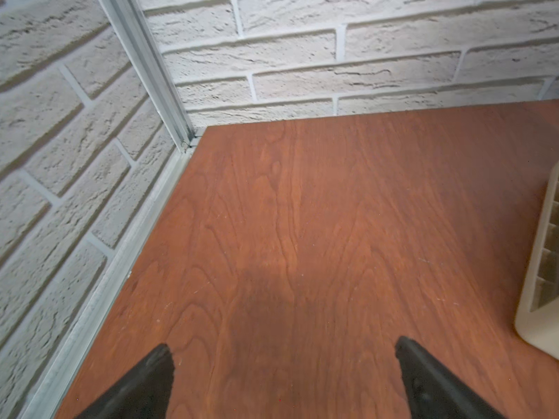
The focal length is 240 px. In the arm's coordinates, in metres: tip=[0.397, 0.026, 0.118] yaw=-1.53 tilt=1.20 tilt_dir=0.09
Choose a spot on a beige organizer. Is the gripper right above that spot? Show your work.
Beige organizer: pixel (557, 303)
Spot straight below the gripper: (307, 389)
Offset right in the image ≈ 0.164 m
Offset up in the image ≈ 0.033 m
Image right, in the arm's axes = (cos(yaw), sin(yaw)) = (cos(-1.53), sin(-1.53)) = (0.041, -0.999)
Image up, in the arm's axes = (-sin(yaw), cos(yaw)) = (0.999, 0.041)
Move = offset right · image right + offset up · image up = 0.164 · (0.041, -0.999) + 0.033 · (0.999, 0.041) = (0.040, -0.162) m
New position = tip + move = (0.397, 0.026) + (0.040, -0.162) = (0.437, -0.136) m
Distance to move = √(0.040² + (-0.162)²) = 0.167 m
Lined up (within 0.02 m)? 0.167 ≥ 0.02, so no
